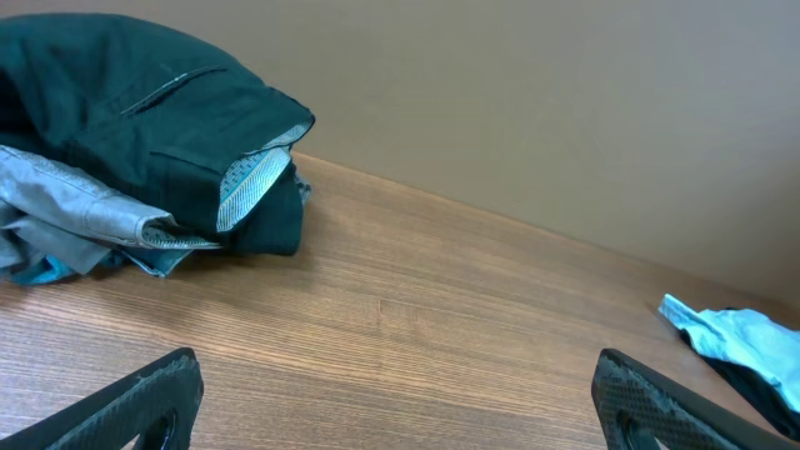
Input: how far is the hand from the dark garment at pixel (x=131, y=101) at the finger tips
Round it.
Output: 32 centimeters
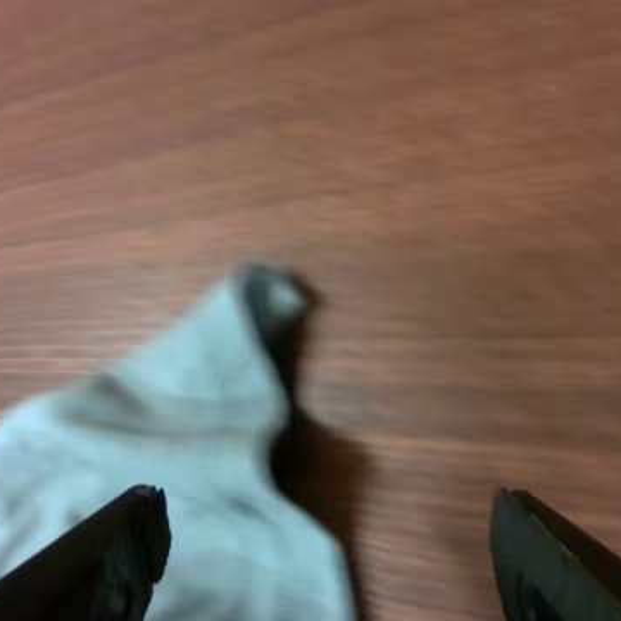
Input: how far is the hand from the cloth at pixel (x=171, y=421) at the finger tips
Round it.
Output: 9 centimeters
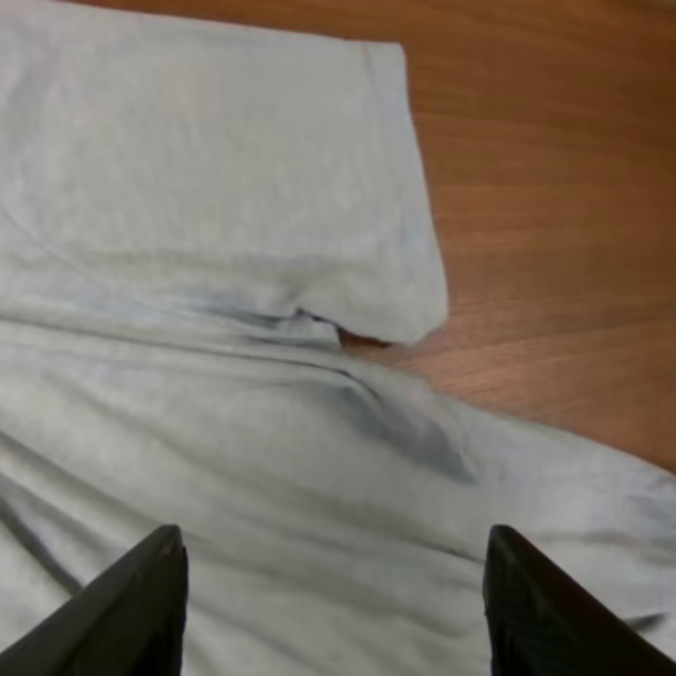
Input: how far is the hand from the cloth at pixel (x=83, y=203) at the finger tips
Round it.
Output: 20 centimeters
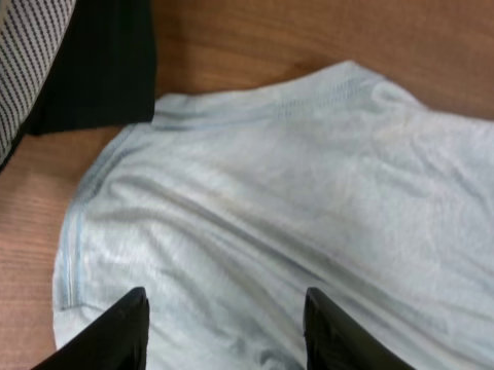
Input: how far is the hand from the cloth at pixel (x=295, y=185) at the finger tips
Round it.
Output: 15 centimeters
